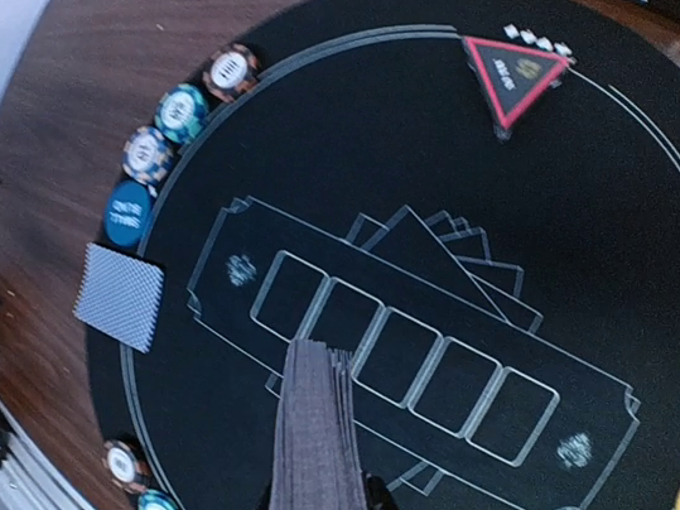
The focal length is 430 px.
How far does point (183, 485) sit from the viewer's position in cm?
25.6

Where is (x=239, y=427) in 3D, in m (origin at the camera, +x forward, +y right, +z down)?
(0.247, -0.062, 0.107)

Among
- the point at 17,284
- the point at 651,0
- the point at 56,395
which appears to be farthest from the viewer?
the point at 17,284

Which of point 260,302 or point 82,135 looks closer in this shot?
point 260,302

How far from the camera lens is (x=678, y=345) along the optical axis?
176 mm

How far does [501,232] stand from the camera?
0.701 feet

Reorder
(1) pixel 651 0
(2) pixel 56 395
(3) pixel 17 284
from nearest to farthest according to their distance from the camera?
(1) pixel 651 0 → (2) pixel 56 395 → (3) pixel 17 284

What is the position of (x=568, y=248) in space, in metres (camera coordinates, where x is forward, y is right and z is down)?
(0.202, 0.119, -0.004)

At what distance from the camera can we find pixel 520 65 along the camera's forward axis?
0.208 m

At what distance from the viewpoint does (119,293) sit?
0.939 ft

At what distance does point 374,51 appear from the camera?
0.246 meters

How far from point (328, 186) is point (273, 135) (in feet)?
0.171

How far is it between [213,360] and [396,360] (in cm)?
11.6

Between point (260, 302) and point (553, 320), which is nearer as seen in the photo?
point (553, 320)

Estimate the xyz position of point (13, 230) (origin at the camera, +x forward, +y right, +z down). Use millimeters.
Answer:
(354, -338, -28)

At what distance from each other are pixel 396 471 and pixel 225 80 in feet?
0.875

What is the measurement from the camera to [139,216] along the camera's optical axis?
286mm

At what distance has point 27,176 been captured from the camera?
0.355 meters

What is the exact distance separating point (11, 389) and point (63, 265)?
16.2 cm

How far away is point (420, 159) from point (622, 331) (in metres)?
0.144

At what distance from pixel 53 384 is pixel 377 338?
0.297 m

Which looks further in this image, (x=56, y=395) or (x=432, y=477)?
(x=56, y=395)

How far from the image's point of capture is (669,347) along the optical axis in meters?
0.178
